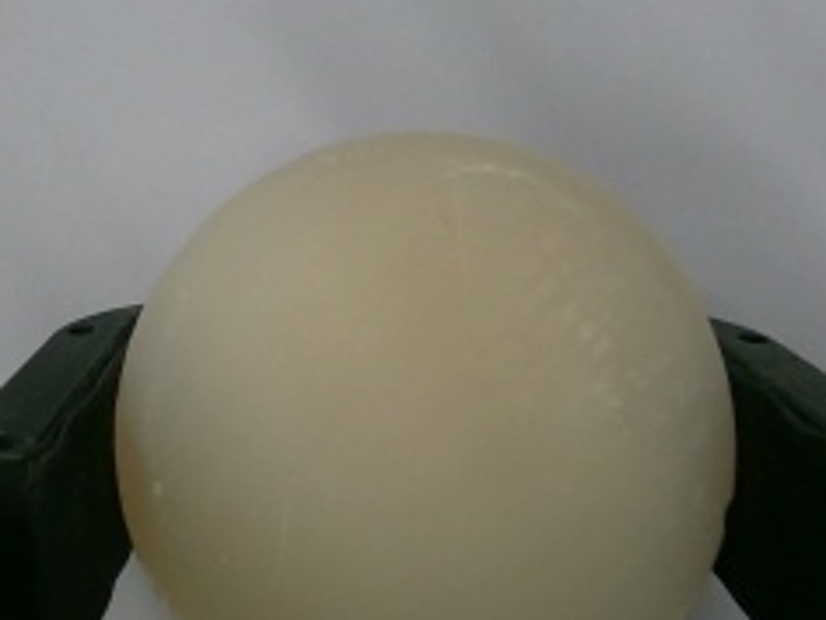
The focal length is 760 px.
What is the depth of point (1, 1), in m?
0.124
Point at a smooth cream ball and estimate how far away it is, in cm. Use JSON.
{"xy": [425, 397], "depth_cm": 6.7}
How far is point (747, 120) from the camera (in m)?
0.115
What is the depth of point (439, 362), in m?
0.067
